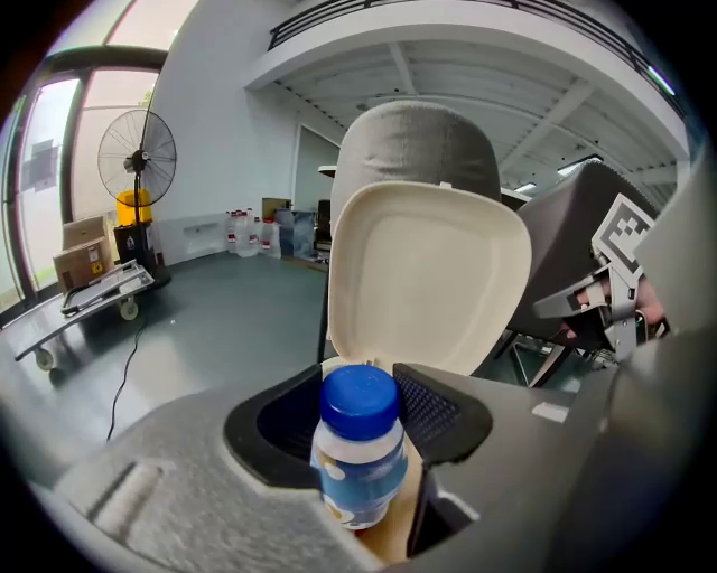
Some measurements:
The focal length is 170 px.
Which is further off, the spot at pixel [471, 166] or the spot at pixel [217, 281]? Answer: The spot at pixel [217, 281].
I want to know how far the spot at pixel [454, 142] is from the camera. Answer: Approx. 6.9 inches.
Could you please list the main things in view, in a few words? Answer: Bottle, open container, chairs, fan, cart, cardboard boxes, another gripper.
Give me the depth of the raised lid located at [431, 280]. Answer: Approx. 6.4 inches.
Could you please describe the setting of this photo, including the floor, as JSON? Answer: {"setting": "a large indoor room with white walls and an upper level with a railing", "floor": "smooth, grey-green"}
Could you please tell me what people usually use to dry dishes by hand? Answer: A dish towel.
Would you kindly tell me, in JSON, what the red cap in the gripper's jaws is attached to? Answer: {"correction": "the cap is blue, not red", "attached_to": "a small bottle with a blue and white label"}
